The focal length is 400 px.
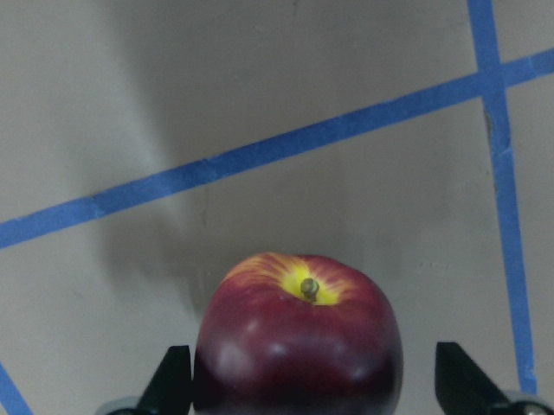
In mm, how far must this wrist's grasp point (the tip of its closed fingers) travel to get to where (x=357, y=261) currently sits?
45

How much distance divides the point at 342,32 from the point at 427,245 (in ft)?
0.322

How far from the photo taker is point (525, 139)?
0.173 meters

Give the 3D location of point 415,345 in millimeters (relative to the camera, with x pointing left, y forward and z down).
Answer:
(-66, 197, 67)

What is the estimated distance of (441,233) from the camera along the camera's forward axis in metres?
0.181

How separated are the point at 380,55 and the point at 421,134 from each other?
0.036 meters

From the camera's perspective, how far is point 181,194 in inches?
6.28

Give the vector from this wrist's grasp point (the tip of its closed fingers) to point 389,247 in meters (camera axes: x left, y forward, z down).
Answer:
(-0.037, 0.019, -0.040)

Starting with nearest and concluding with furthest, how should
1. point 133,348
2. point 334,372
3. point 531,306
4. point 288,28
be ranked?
point 334,372
point 288,28
point 133,348
point 531,306

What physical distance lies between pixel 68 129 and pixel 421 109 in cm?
13.7

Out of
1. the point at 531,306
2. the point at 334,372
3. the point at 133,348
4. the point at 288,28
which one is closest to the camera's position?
the point at 334,372

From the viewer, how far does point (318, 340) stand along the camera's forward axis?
0.124 m

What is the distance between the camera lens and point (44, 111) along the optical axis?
14.5 centimetres

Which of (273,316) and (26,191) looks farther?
(26,191)

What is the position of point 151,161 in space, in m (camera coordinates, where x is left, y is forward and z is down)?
(0.049, 0.154, -0.018)

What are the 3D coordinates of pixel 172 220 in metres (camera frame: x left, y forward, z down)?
(0.043, 0.162, 0.005)

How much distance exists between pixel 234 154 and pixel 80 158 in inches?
2.25

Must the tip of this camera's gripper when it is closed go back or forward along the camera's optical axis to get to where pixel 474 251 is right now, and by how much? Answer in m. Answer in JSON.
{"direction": "forward", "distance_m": 0.026}

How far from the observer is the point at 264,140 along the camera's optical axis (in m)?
0.158

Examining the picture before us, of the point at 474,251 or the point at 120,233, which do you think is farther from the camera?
the point at 474,251

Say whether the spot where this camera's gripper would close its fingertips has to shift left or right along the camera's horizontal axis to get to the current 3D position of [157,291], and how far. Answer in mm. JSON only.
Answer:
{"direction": "left", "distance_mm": 64}

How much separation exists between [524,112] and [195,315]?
165 mm

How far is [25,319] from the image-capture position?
16.6 cm

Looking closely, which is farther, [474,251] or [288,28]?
[474,251]

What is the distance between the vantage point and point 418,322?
0.193 metres

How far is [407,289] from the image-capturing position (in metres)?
0.187

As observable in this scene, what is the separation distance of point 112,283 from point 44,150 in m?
0.058
